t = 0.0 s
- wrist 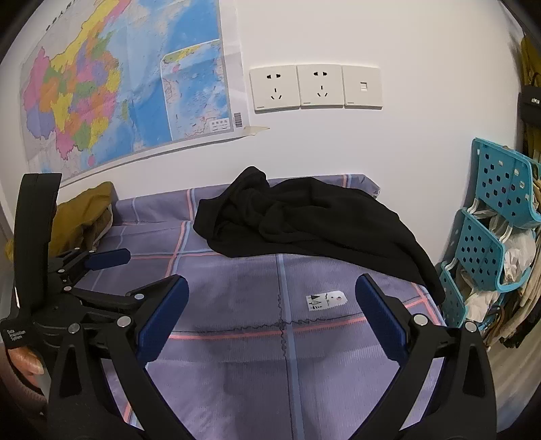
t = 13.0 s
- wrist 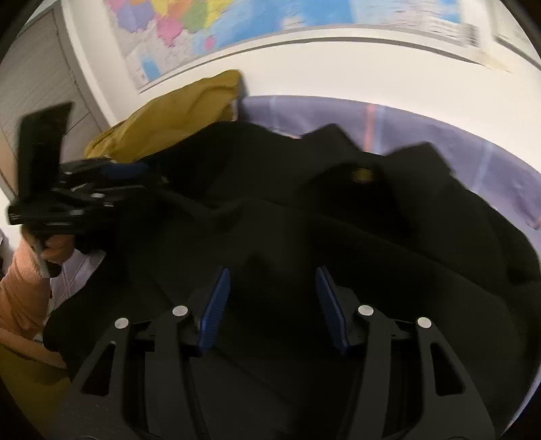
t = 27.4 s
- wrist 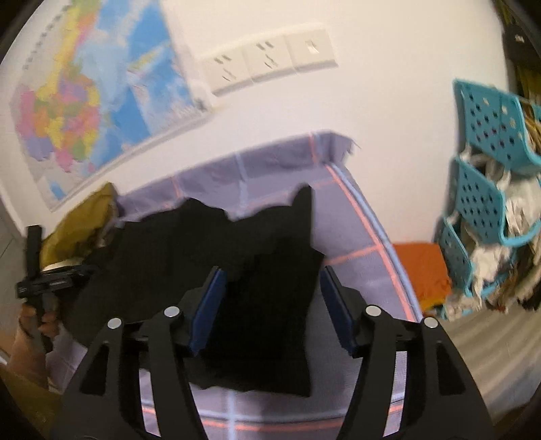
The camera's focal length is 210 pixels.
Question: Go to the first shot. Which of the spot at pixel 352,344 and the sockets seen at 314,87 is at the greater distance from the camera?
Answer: the sockets seen at 314,87

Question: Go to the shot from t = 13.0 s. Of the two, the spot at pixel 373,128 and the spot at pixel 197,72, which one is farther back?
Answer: the spot at pixel 197,72

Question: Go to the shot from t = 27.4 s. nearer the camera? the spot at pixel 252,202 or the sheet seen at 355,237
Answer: the sheet seen at 355,237

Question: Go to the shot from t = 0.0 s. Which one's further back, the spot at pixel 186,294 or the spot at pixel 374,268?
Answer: the spot at pixel 374,268

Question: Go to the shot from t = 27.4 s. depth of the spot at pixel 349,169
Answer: ~43.9 centimetres

